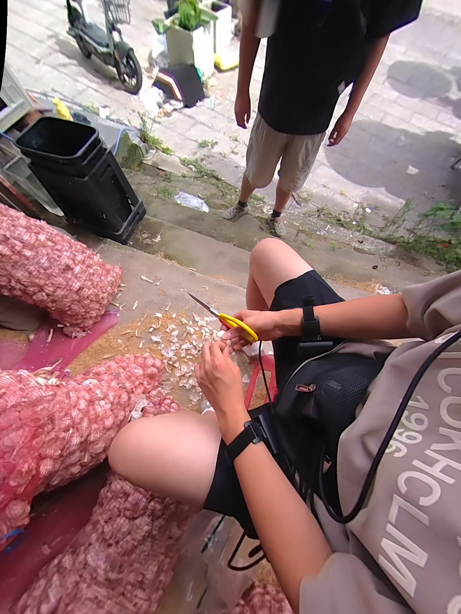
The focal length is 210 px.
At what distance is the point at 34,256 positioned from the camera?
31.04 inches

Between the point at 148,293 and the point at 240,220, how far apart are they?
100.0cm

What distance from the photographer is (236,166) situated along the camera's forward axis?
2.25 m

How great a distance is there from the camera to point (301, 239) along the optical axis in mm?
1677

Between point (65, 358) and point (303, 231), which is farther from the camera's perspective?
point (303, 231)

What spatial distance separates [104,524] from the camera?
1.997 ft

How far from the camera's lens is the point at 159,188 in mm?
1728

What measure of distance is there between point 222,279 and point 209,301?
0.22m

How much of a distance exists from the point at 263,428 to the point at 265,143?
4.239 feet

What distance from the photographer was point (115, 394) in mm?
729

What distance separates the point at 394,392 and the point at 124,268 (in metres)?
1.31

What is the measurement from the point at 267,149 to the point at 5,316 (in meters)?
1.54

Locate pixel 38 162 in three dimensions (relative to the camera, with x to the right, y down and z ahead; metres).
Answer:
(-0.925, -0.699, 1.000)

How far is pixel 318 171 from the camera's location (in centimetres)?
214.4

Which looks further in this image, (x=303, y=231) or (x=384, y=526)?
(x=303, y=231)

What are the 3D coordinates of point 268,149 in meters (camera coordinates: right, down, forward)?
(0.204, -0.853, 1.138)

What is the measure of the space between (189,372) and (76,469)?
0.50 meters

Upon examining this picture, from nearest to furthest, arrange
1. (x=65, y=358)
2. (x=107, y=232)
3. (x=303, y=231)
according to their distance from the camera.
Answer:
(x=65, y=358) < (x=107, y=232) < (x=303, y=231)

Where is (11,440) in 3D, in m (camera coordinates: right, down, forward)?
(-0.507, 0.310, 0.471)

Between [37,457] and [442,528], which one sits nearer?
[442,528]

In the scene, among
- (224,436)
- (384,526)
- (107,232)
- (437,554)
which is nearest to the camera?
(437,554)

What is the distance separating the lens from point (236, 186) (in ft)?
7.14

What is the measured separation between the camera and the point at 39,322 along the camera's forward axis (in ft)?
3.34
